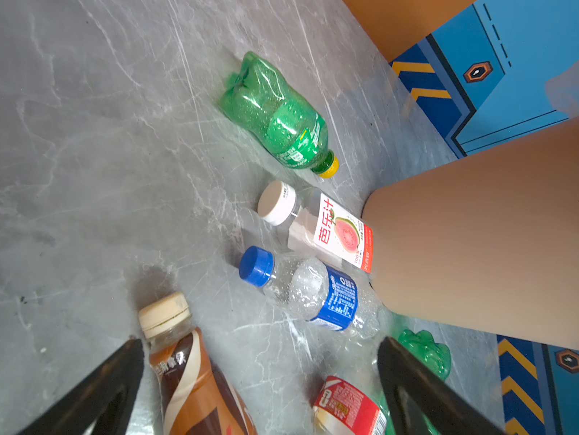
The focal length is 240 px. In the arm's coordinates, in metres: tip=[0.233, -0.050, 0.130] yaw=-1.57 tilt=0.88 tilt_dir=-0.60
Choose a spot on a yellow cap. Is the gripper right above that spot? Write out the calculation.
Yellow cap: pixel (163, 314)
Going straight down, the gripper lands at: (182, 319)
Error right in the image ≈ -0.013 m
Error up in the image ≈ 0.004 m
Image right, in the arm's axes = (cos(yaw), sin(yaw)) = (cos(-1.57), sin(-1.57)) = (0.001, -1.000)
Image up, in the arm's axes = (-sin(yaw), cos(yaw)) = (1.000, 0.001)
Move = error right · image right + error up · image up = -0.013 · (0.001, -1.000) + 0.004 · (1.000, 0.001) = (0.004, 0.013) m
Target = tip + move = (0.233, -0.050) + (0.004, 0.013) = (0.237, -0.037) m
Length of the move = √(0.004² + 0.013²) = 0.014 m
Lined up (within 0.02 m)? 0.014 < 0.02, so yes
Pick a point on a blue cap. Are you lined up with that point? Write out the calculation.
Blue cap: pixel (257, 260)
Going straight down, the gripper lands at: (182, 319)
Error right in the image ≈ 0.057 m
Error up in the image ≈ 0.039 m
Image right, in the arm's axes = (cos(yaw), sin(yaw)) = (cos(-1.57), sin(-1.57)) = (0.001, -1.000)
Image up, in the arm's axes = (-sin(yaw), cos(yaw)) = (1.000, 0.001)
Move = error right · image right + error up · image up = 0.057 · (0.001, -1.000) + 0.039 · (1.000, 0.001) = (0.039, -0.057) m
Target = tip + move = (0.233, -0.050) + (0.039, -0.057) = (0.272, -0.107) m
Length of the move = √(0.039² + (-0.057)²) = 0.069 m
Lined up (within 0.02 m)? 0.069 ≥ 0.02, so no
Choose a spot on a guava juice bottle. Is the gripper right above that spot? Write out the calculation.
Guava juice bottle: pixel (324, 231)
Going straight down, the gripper lands at: (182, 319)
Error right in the image ≈ 0.131 m
Error up in the image ≈ 0.066 m
Image right, in the arm's axes = (cos(yaw), sin(yaw)) = (cos(-1.57), sin(-1.57)) = (0.001, -1.000)
Image up, in the arm's axes = (-sin(yaw), cos(yaw)) = (1.000, 0.001)
Move = error right · image right + error up · image up = 0.131 · (0.001, -1.000) + 0.066 · (1.000, 0.001) = (0.066, -0.131) m
Target = tip + move = (0.233, -0.050) + (0.066, -0.131) = (0.299, -0.181) m
Length of the move = √(0.066² + (-0.131)²) = 0.147 m
Lined up (within 0.02 m)? 0.147 ≥ 0.02, so no
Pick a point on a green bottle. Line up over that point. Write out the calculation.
Green bottle: pixel (261, 103)
Going straight down, the gripper lands at: (182, 319)
Error right in the image ≈ 0.051 m
Error up in the image ≈ 0.165 m
Image right, in the arm's axes = (cos(yaw), sin(yaw)) = (cos(-1.57), sin(-1.57)) = (0.001, -1.000)
Image up, in the arm's axes = (-sin(yaw), cos(yaw)) = (1.000, 0.001)
Move = error right · image right + error up · image up = 0.051 · (0.001, -1.000) + 0.165 · (1.000, 0.001) = (0.165, -0.051) m
Target = tip + move = (0.233, -0.050) + (0.165, -0.051) = (0.398, -0.101) m
Length of the move = √(0.165² + (-0.051)²) = 0.173 m
Lined up already (within 0.02 m)? 0.173 ≥ 0.02, so no
